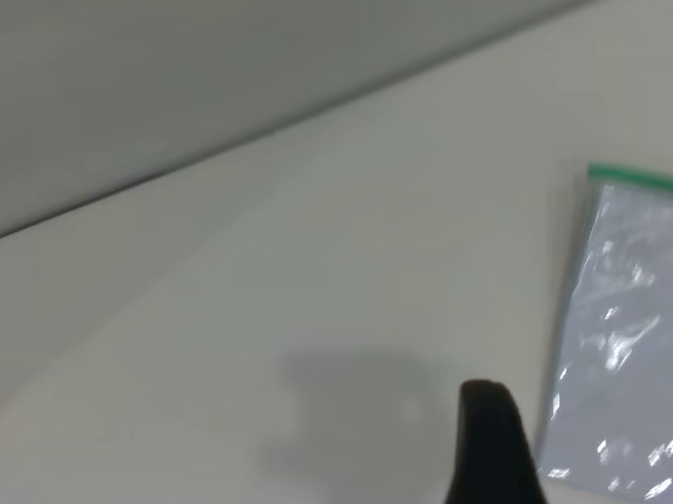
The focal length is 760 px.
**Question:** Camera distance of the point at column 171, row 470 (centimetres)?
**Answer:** roughly 59.8 centimeters

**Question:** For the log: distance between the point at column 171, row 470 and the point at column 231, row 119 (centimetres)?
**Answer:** roughly 28.0 centimeters

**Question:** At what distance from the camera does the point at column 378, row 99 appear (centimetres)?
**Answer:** roughly 64.3 centimeters

